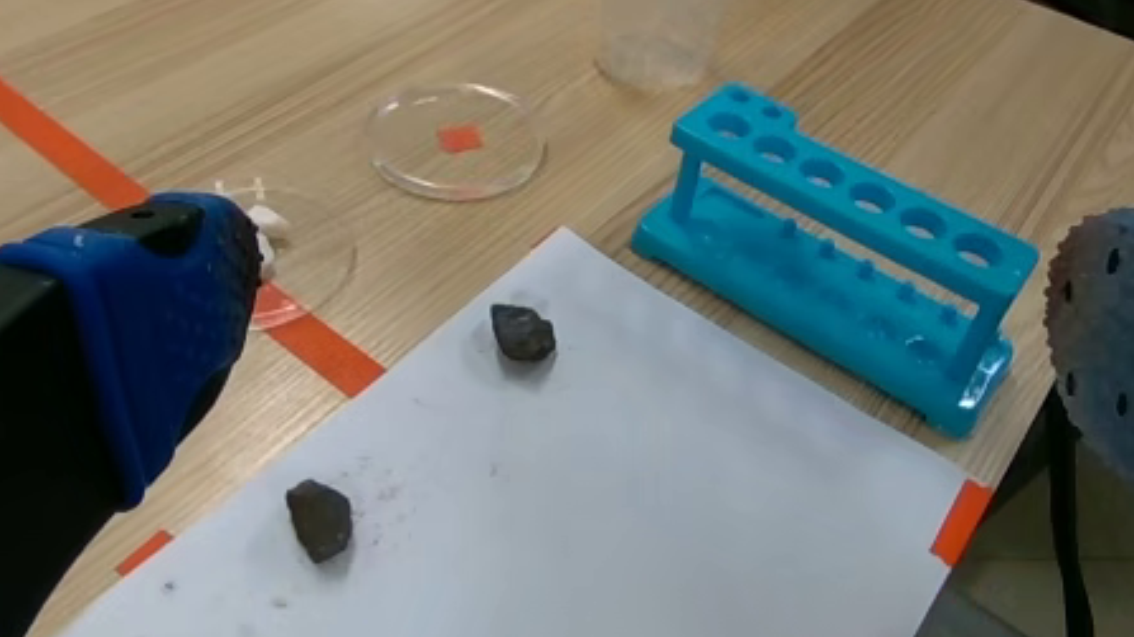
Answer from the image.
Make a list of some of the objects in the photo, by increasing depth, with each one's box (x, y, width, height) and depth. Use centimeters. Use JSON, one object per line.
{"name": "black rock", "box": [287, 480, 66, 83], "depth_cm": 33.2}
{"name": "black rock", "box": [490, 305, 66, 58], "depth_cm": 40.1}
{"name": "blue test tube rack", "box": [632, 84, 406, 353], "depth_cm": 41.6}
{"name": "clear petri dish", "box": [205, 175, 153, 155], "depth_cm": 44.6}
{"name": "clear petri dish", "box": [368, 84, 177, 116], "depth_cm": 51.5}
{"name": "red toy block", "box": [436, 124, 49, 31], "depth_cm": 51.8}

